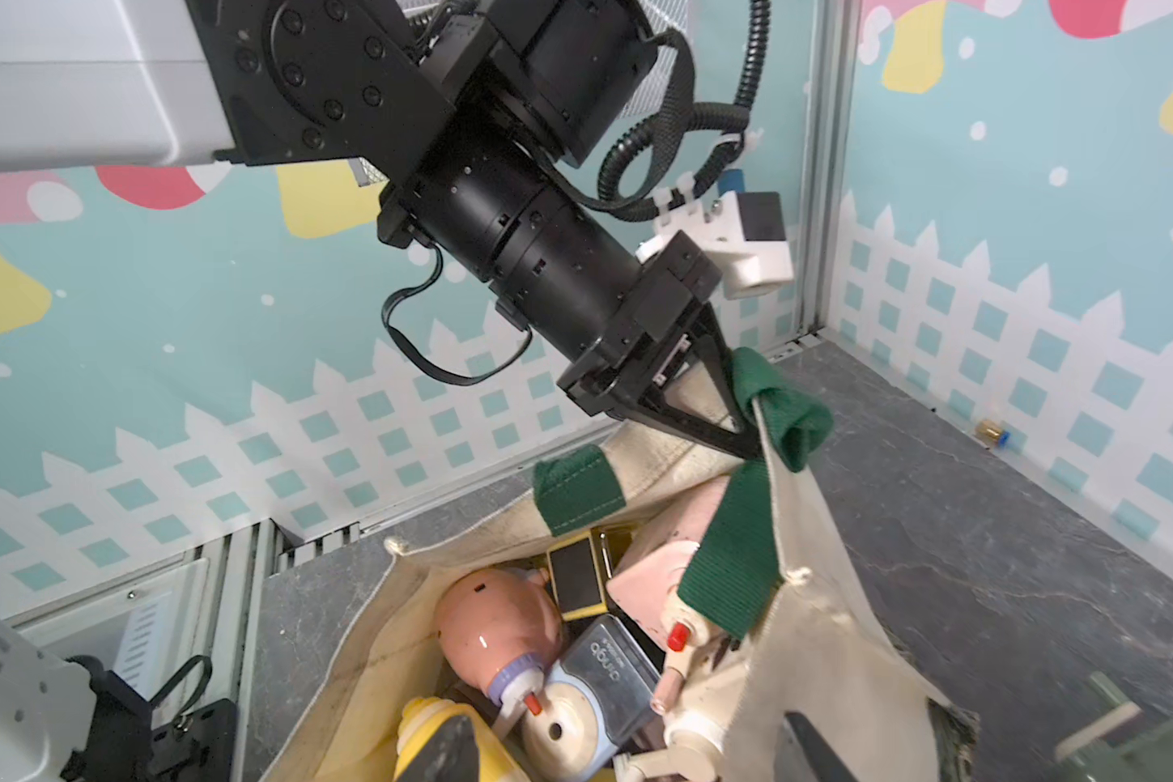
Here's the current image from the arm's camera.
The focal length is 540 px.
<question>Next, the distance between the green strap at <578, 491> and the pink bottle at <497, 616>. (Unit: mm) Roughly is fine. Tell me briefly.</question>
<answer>About 109 mm, straight-line.</answer>
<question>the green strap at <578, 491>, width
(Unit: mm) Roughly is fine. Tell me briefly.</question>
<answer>Close to 38 mm.</answer>
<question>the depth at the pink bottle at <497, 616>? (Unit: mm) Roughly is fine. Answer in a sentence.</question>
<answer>That's 314 mm.</answer>
